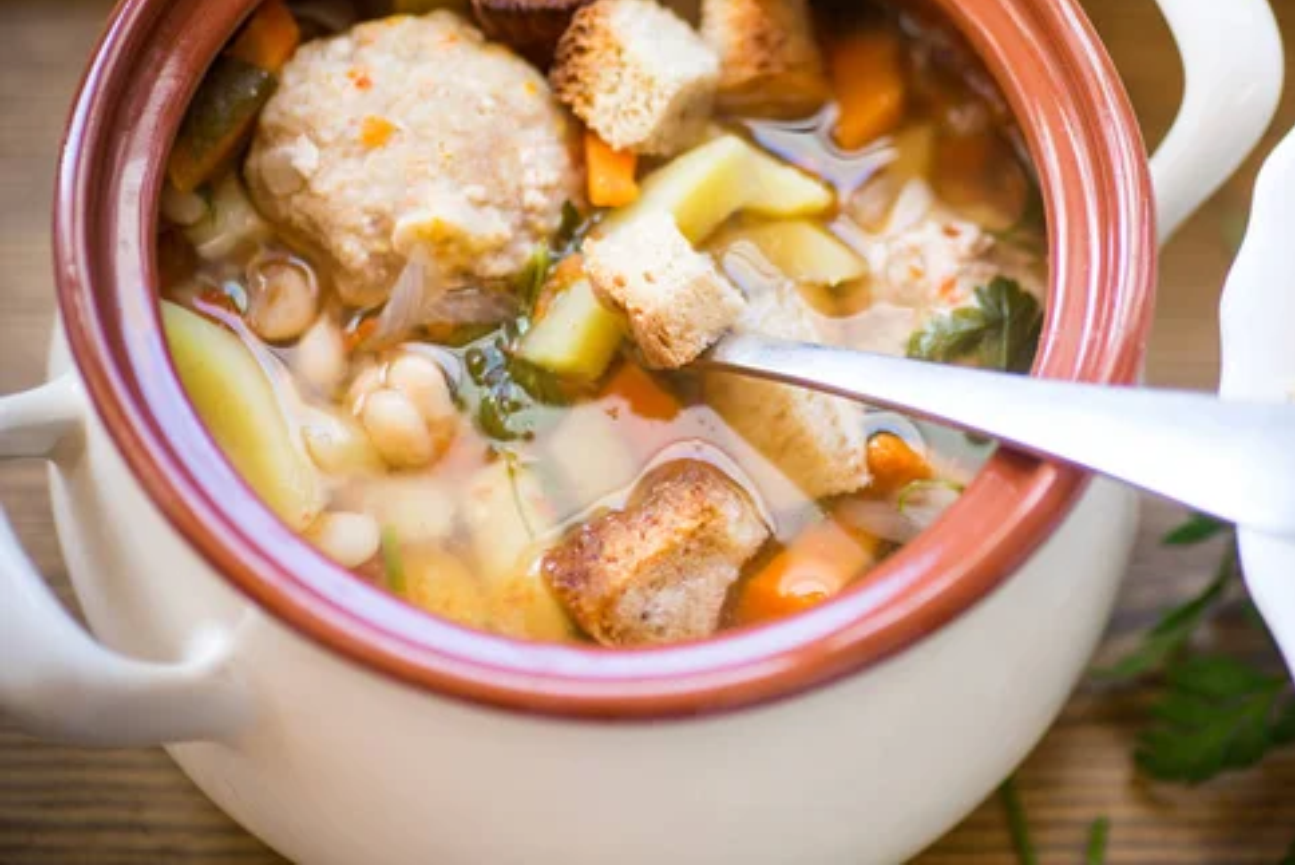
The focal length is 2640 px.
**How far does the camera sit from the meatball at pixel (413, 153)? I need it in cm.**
37.5 centimetres

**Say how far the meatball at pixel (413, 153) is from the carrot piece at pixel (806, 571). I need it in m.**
0.081 metres

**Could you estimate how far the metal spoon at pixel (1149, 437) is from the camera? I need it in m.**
0.331 metres

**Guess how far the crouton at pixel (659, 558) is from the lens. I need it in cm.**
35.2 centimetres

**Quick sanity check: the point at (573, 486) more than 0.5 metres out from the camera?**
no

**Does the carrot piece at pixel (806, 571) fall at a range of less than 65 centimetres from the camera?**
yes

